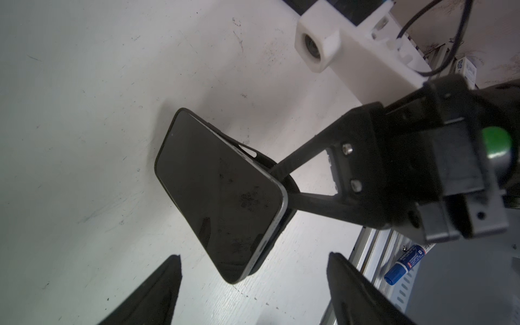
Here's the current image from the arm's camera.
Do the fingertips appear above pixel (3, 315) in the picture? Yes
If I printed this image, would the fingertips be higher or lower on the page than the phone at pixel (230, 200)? Lower
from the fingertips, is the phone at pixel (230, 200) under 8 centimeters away Yes
